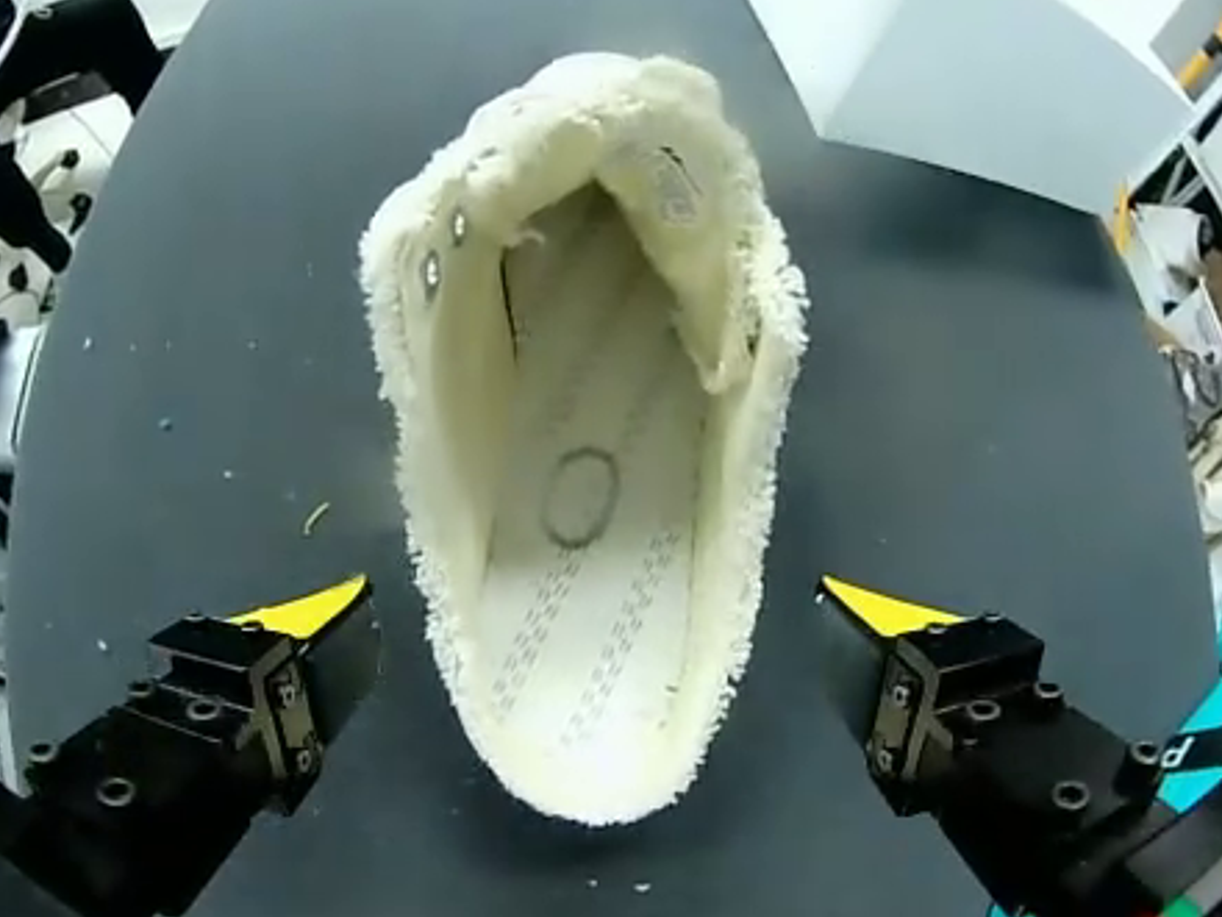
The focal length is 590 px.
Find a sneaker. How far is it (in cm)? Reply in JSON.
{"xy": [584, 426], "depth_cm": 18.7}
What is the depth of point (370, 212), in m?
0.22
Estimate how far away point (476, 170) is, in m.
0.11
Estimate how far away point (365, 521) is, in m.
0.17
